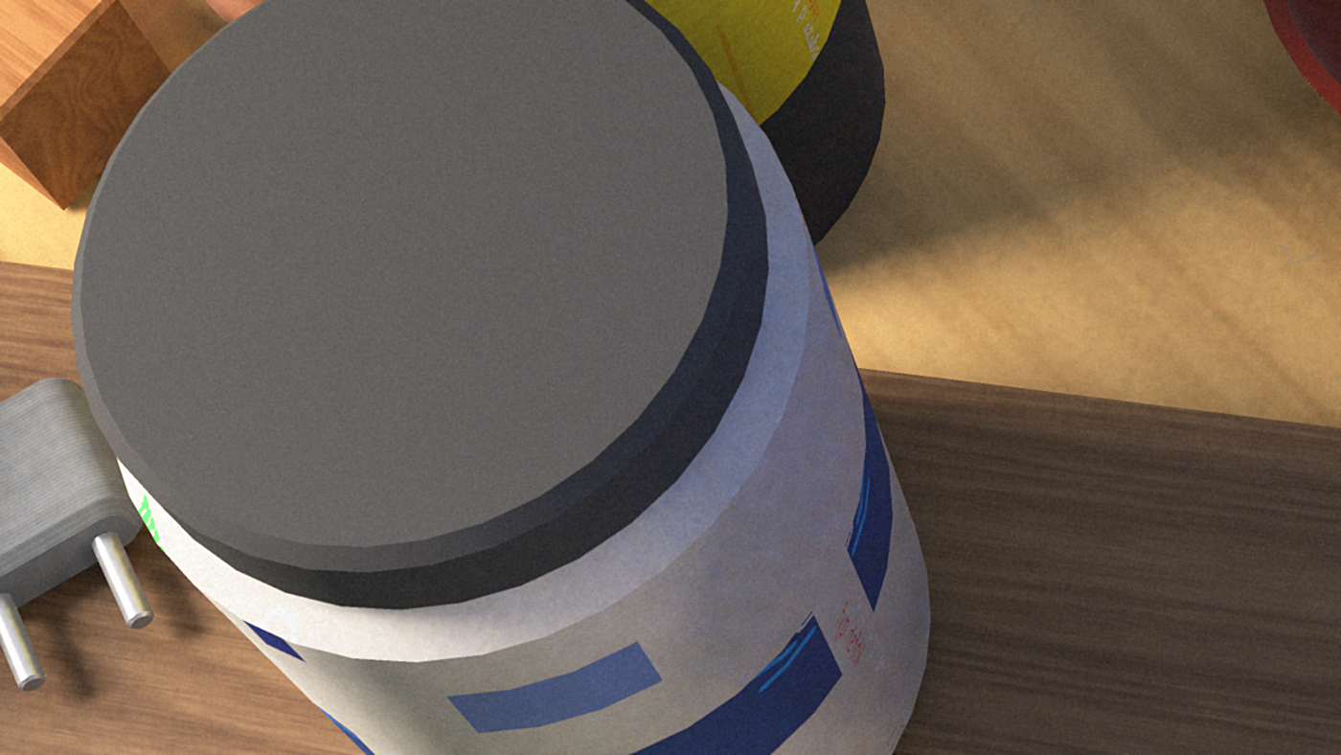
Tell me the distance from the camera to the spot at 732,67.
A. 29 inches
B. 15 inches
B
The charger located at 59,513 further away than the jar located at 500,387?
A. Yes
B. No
A
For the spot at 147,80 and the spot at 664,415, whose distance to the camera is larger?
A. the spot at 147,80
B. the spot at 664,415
A
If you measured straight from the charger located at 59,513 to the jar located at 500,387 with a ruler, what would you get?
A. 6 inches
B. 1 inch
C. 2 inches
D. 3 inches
A
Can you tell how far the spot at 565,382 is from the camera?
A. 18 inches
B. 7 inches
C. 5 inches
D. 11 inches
D
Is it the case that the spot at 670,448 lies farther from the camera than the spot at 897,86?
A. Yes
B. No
B
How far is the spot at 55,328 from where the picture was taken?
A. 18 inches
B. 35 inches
A
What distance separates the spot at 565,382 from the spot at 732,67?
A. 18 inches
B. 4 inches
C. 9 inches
B
